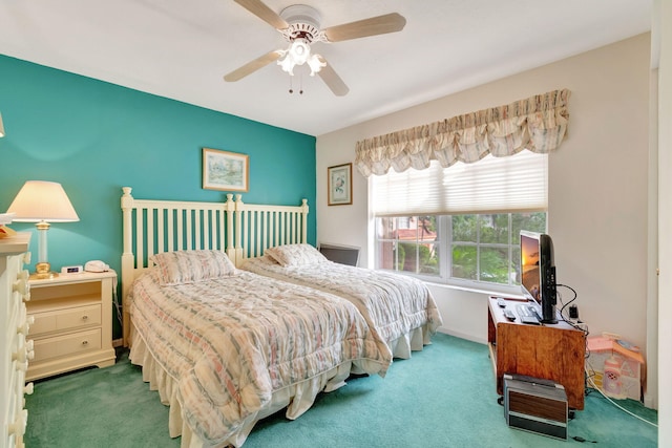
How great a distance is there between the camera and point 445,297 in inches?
122

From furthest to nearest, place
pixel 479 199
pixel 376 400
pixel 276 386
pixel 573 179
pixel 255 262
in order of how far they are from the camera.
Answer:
pixel 255 262 → pixel 479 199 → pixel 573 179 → pixel 376 400 → pixel 276 386

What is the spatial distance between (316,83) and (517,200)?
2135 mm

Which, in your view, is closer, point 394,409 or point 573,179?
point 394,409

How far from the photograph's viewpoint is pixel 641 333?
2.03 meters

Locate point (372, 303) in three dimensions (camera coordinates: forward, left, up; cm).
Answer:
(227, -28, -61)

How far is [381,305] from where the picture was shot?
2.35 meters

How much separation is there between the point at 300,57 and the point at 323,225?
9.09 ft

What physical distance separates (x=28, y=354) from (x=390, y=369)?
7.02ft

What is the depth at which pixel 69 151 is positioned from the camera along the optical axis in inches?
102

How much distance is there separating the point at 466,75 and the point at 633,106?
1.18 m

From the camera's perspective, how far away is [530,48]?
7.34 feet

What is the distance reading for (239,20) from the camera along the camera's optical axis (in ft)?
6.30

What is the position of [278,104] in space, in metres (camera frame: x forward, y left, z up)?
(3.31, 0.63, 1.32)

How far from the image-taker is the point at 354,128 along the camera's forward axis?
3994 millimetres

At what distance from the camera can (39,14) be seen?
187cm

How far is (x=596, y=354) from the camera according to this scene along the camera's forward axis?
205 cm

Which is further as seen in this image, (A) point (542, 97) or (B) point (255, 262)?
(B) point (255, 262)

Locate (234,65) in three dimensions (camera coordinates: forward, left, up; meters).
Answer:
(2.49, 0.84, 1.32)

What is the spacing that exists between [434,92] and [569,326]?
2.32m

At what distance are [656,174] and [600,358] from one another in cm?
126

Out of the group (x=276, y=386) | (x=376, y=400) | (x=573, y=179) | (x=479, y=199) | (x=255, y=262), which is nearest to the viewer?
(x=276, y=386)

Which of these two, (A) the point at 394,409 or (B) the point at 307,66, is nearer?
(A) the point at 394,409
